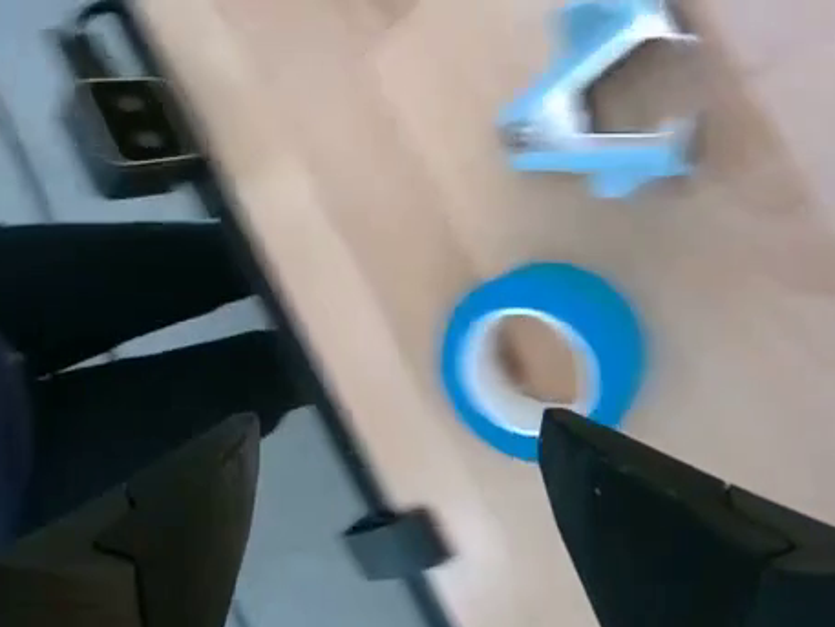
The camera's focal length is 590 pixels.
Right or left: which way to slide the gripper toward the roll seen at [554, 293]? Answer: right
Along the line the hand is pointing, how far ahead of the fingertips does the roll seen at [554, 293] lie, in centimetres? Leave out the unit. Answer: 6.6
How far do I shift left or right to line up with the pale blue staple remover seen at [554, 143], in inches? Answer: right 2.0
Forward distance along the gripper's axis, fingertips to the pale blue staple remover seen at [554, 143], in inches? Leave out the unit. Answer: 3.2
